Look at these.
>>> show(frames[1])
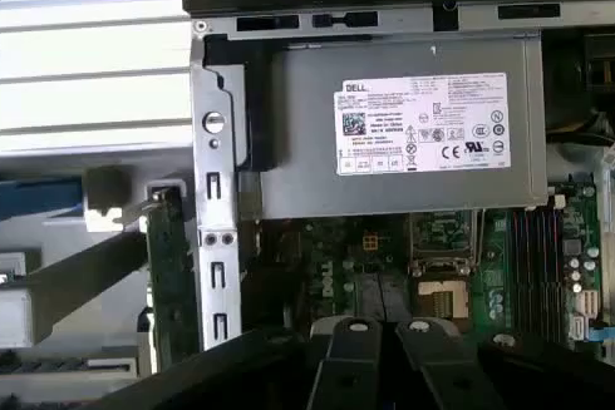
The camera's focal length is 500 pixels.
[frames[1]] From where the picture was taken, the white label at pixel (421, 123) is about 22 cm away.
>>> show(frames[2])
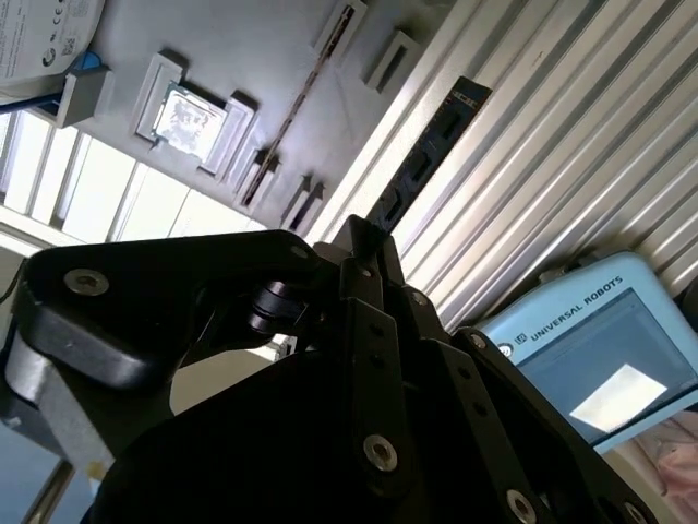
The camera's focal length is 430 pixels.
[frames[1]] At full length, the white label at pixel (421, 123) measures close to 8 cm.
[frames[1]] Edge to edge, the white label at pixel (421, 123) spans 4 cm.
